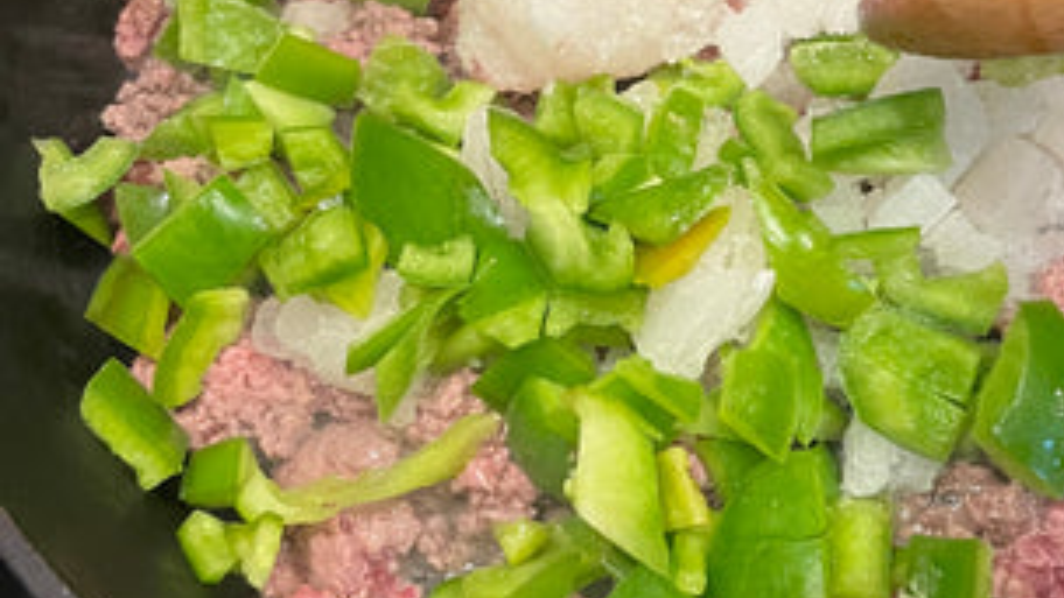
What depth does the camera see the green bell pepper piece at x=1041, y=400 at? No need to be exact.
Approximately 36 cm.

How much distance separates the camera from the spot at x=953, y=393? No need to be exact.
Approximately 37 cm.

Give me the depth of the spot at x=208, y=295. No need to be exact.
Approximately 38 cm.

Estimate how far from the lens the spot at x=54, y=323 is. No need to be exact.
Approximately 38 cm.

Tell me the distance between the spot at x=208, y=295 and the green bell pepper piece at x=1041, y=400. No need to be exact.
Approximately 15 cm.

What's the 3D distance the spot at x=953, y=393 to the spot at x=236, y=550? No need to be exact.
Approximately 13 cm.

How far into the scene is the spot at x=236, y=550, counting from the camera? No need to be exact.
Approximately 36 cm.

